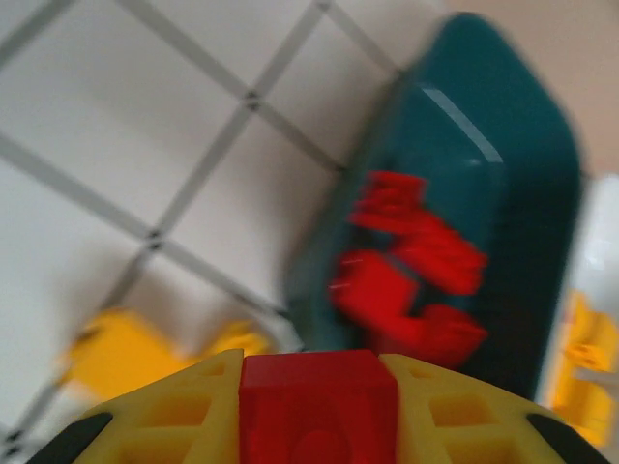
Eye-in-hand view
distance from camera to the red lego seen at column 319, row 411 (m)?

Approximately 0.07 metres.

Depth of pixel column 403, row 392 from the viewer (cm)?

Approximately 7 centimetres.

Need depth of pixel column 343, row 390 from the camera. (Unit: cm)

Approximately 7 centimetres.

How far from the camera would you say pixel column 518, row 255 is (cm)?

Approximately 28 centimetres.

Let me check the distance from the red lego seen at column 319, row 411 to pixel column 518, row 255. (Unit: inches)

Approximately 10 inches.

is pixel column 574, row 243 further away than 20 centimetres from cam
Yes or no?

Yes.

